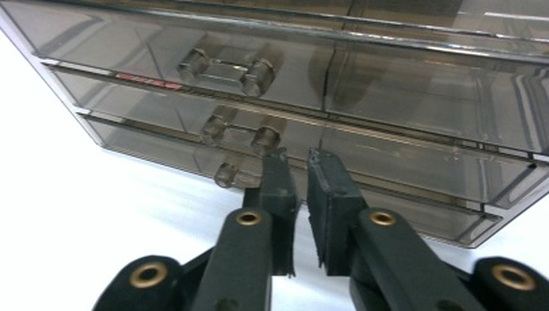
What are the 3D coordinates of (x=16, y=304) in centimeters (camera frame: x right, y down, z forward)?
(-12.6, 7.3, 14.2)

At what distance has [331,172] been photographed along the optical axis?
8.6 centimetres

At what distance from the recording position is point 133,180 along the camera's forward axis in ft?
0.605

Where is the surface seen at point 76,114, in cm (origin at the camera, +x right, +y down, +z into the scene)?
(-12.0, -2.5, 17.6)

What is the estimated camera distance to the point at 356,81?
0.096m

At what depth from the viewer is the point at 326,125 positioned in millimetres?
116

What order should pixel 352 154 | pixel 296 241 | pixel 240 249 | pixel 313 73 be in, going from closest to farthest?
pixel 240 249, pixel 313 73, pixel 352 154, pixel 296 241

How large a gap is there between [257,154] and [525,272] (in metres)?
0.096

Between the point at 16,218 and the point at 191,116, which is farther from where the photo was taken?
the point at 16,218

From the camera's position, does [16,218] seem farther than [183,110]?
Yes

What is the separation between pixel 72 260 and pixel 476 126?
0.194 m

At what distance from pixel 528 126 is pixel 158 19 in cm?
12.5

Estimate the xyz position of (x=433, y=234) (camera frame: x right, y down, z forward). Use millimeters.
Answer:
(78, 39, 144)

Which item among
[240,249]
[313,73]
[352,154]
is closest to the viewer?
[240,249]

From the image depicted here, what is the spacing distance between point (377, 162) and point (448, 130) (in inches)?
1.17

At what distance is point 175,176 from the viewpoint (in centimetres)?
18.4

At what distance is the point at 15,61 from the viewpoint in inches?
10.96

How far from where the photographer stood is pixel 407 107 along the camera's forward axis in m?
0.097

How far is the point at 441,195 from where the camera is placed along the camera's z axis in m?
0.123

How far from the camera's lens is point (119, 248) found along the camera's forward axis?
157mm

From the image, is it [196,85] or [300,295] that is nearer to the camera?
[196,85]

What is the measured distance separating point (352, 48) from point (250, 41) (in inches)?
1.32

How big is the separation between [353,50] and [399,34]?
0.043 feet
